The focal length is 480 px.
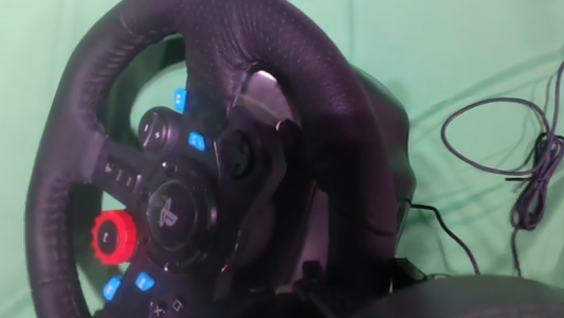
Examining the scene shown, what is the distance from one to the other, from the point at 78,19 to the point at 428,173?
359mm

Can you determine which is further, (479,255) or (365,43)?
(479,255)

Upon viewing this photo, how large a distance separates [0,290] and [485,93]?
50.1 centimetres

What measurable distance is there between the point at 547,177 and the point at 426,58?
0.605 feet

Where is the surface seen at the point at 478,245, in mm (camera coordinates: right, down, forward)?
(212, 93, 521)

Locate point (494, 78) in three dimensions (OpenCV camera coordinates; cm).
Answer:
(21.5, -8.1, 48.8)

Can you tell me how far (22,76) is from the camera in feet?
1.33

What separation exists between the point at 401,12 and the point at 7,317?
465 mm

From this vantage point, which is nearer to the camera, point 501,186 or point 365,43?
point 365,43

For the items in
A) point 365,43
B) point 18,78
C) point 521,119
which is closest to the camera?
point 18,78

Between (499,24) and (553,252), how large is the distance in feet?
0.85

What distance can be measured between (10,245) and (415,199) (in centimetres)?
38.9

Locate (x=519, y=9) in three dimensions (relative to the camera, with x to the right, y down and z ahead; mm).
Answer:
(235, -148, 479)

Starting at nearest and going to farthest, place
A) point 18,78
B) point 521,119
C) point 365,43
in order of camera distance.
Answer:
point 18,78 → point 365,43 → point 521,119

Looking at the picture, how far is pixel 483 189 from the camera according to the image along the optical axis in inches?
20.03

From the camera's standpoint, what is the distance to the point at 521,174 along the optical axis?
485mm

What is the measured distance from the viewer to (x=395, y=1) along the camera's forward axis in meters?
0.46

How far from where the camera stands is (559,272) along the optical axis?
1.787 ft

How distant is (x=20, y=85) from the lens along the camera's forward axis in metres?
0.41

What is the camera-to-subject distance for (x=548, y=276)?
0.54 metres

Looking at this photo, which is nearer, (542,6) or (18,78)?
(18,78)

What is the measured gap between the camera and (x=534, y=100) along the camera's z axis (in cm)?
50.0

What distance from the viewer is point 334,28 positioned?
45.0cm
